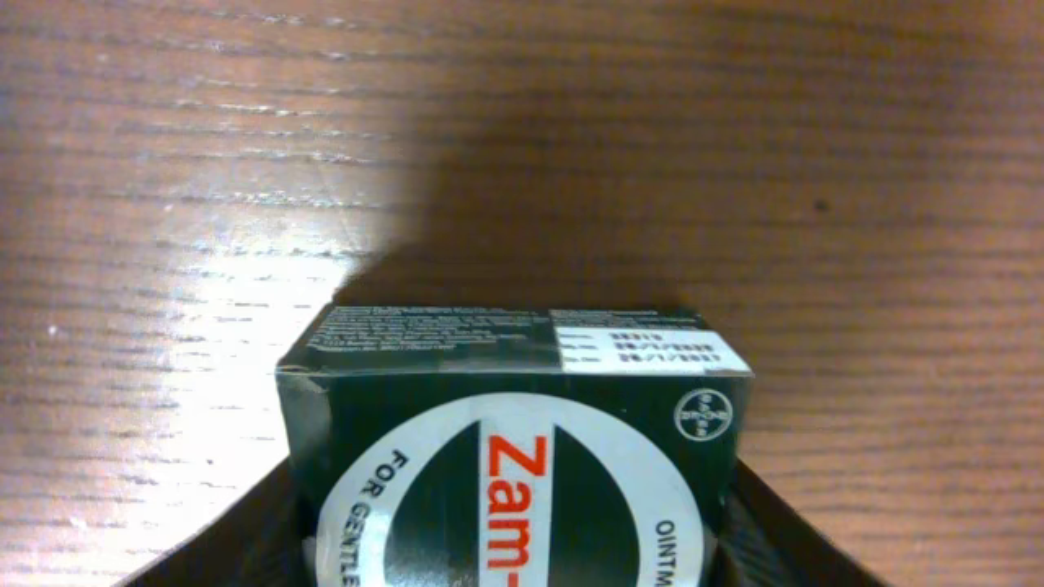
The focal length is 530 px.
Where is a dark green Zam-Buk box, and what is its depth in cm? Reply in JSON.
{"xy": [513, 437], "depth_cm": 6.4}
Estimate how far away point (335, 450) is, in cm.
6.4
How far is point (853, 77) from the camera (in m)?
0.081
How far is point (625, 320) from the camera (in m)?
0.084
